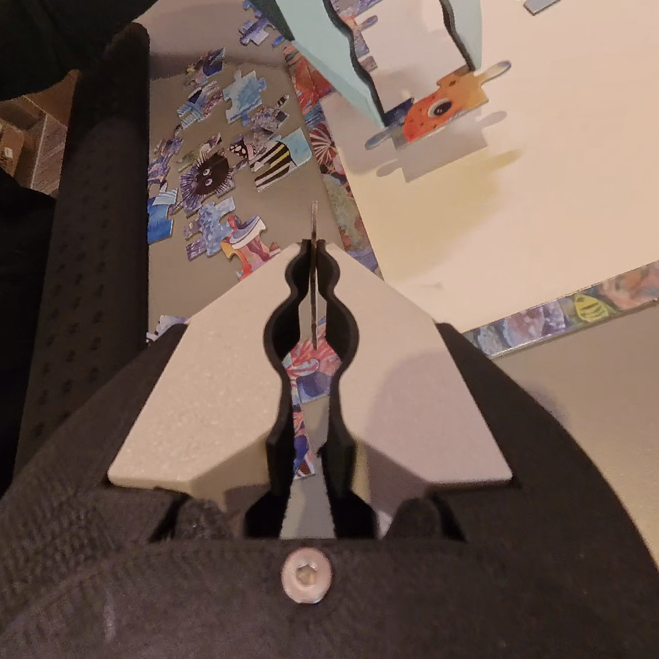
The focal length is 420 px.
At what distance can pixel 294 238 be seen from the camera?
263mm

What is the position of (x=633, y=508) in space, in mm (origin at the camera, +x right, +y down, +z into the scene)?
(106, 61, 160)

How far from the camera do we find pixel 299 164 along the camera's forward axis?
281 mm

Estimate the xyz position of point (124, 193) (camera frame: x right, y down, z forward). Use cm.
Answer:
(-17.1, -11.5, 33.2)

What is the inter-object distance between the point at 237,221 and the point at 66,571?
258mm

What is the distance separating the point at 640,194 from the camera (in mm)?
187

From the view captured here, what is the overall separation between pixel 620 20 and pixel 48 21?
42.2 cm

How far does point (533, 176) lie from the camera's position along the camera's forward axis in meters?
0.210

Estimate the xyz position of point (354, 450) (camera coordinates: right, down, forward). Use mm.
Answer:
(4, 19, 73)

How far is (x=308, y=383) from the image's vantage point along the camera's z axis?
22.7 cm

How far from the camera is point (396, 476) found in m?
0.069

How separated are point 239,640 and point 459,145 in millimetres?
246

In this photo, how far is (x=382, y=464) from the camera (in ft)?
0.231

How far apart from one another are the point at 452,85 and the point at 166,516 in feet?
0.725

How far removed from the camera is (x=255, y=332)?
92 mm

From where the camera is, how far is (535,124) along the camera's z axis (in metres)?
0.218
